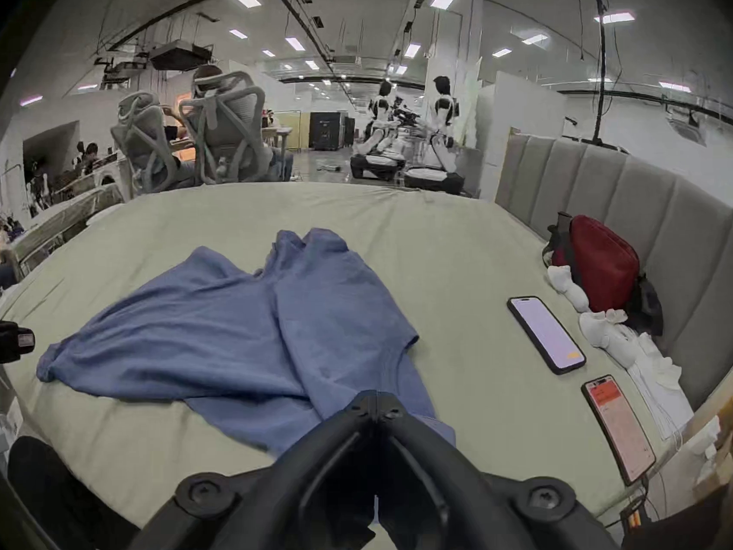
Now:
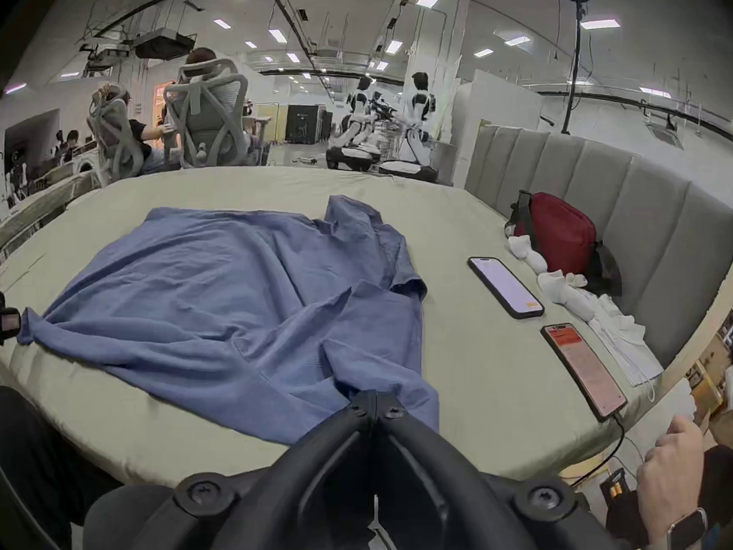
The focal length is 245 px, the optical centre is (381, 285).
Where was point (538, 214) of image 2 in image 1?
[578, 241]
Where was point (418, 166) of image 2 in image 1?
[444, 173]
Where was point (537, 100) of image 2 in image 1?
[560, 101]
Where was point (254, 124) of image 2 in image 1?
[276, 136]
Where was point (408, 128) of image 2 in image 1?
[432, 134]
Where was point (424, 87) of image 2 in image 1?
[446, 91]
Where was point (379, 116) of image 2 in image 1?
[402, 122]
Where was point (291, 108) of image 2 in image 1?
[313, 115]
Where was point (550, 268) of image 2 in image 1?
[591, 306]
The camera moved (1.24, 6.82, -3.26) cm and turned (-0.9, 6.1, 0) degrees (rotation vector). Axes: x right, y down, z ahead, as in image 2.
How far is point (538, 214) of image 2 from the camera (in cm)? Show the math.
Same point in image 1: (578, 241)
Lens distortion: too large to triangulate
Estimated depth ≈ 50.8 cm
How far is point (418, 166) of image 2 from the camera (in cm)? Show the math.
Same point in image 1: (444, 173)
Lens distortion: too large to triangulate
Estimated depth ≈ 273.0 cm
